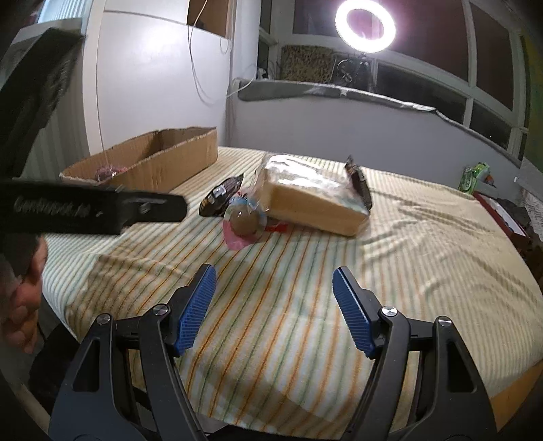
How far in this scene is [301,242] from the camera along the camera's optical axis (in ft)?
0.631

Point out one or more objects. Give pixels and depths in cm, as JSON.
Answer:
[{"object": "striped bed", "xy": [424, 237], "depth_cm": 20.3}, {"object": "wrapped cake loaf", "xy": [312, 200], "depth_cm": 17.8}]

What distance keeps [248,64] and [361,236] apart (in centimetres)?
100.5

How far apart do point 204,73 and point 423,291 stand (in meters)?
0.792

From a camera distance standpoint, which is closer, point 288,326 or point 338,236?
point 288,326

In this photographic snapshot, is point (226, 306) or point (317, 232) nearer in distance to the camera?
point (226, 306)

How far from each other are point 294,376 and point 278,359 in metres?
0.014

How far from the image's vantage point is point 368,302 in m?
0.079

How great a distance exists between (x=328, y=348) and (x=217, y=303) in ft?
0.262

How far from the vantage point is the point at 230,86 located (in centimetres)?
74.9

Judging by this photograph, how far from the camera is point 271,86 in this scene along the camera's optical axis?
712mm

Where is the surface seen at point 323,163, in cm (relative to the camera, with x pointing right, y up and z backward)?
(10.1, 10.2, -39.5)

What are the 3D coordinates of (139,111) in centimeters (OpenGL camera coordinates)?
(-32.1, 25.0, -38.4)

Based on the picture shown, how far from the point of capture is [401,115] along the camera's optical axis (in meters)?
0.624

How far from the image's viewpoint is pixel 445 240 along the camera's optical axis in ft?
0.646

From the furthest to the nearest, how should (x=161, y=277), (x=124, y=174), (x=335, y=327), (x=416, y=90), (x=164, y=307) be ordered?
(x=416, y=90), (x=124, y=174), (x=161, y=277), (x=335, y=327), (x=164, y=307)

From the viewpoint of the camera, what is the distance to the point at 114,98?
298 mm

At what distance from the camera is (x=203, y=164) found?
0.336m
